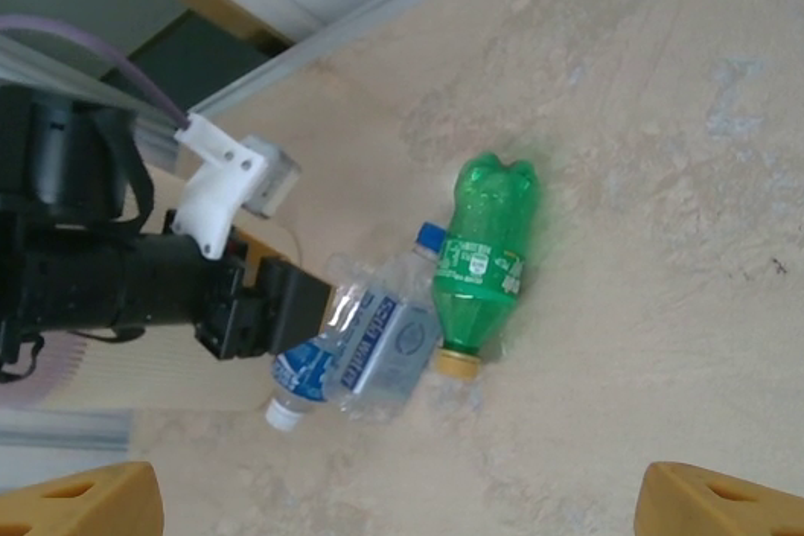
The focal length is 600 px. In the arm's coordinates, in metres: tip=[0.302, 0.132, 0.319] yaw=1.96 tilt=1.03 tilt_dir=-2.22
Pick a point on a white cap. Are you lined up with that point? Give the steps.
White cap: at (280, 417)
Going straight down, the gripper lands at: (780, 500)
Offset right in the picture ≈ -0.358 m
Offset up in the picture ≈ 0.067 m
Picture right, in the arm's axes = (cos(yaw), sin(yaw)) = (cos(1.96), sin(1.96)) = (-0.379, 0.925)
Picture up, in the arm's axes = (-sin(yaw), cos(yaw)) = (-0.925, -0.379)
Move = offset right × picture right + offset up × picture up = -0.358 × (-0.379, 0.925) + 0.067 × (-0.925, -0.379) = (0.074, -0.357) m
New position = tip + move = (0.302, 0.132) + (0.074, -0.357) = (0.376, -0.225) m
Length of the move = √(0.074² + (-0.357)²) = 0.365 m
Lined up (within 0.02 m)? 0.365 ≥ 0.02, so no
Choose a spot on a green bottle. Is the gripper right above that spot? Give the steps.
Green bottle: at (497, 194)
Going straight down, the gripper lands at: (780, 500)
Offset right in the picture ≈ -0.125 m
Offset up in the picture ≈ 0.201 m
Picture right, in the arm's axes = (cos(yaw), sin(yaw)) = (cos(1.96), sin(1.96)) = (-0.379, 0.925)
Picture up, in the arm's axes = (-sin(yaw), cos(yaw)) = (-0.925, -0.379)
Move = offset right × picture right + offset up × picture up = -0.125 × (-0.379, 0.925) + 0.201 × (-0.925, -0.379) = (-0.139, -0.192) m
New position = tip + move = (0.302, 0.132) + (-0.139, -0.192) = (0.163, -0.060) m
Length of the move = √((-0.139)² + (-0.192)²) = 0.237 m
Lined up (within 0.02 m)? 0.237 ≥ 0.02, so no
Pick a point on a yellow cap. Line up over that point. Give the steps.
Yellow cap: at (453, 364)
Going straight down, the gripper lands at: (780, 500)
Offset right in the picture ≈ -0.173 m
Offset up in the picture ≈ 0.088 m
Picture right, in the arm's axes = (cos(yaw), sin(yaw)) = (cos(1.96), sin(1.96)) = (-0.379, 0.925)
Picture up, in the arm's axes = (-sin(yaw), cos(yaw)) = (-0.925, -0.379)
Move = offset right × picture right + offset up × picture up = -0.173 × (-0.379, 0.925) + 0.088 × (-0.925, -0.379) = (-0.016, -0.193) m
New position = tip + move = (0.302, 0.132) + (-0.016, -0.193) = (0.286, -0.061) m
Length of the move = √((-0.016)² + (-0.193)²) = 0.194 m
Already lined up (within 0.02 m)? 0.194 ≥ 0.02, so no
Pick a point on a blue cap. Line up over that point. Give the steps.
Blue cap: at (430, 235)
Going straight down, the gripper lands at: (780, 500)
Offset right in the picture ≈ -0.191 m
Offset up in the picture ≈ 0.192 m
Picture right, in the arm's axes = (cos(yaw), sin(yaw)) = (cos(1.96), sin(1.96)) = (-0.379, 0.925)
Picture up, in the arm's axes = (-sin(yaw), cos(yaw)) = (-0.925, -0.379)
Move = offset right × picture right + offset up × picture up = -0.191 × (-0.379, 0.925) + 0.192 × (-0.925, -0.379) = (-0.105, -0.249) m
New position = tip + move = (0.302, 0.132) + (-0.105, -0.249) = (0.197, -0.117) m
Length of the move = √((-0.105)² + (-0.249)²) = 0.270 m
Already lined up (within 0.02 m)? 0.270 ≥ 0.02, so no
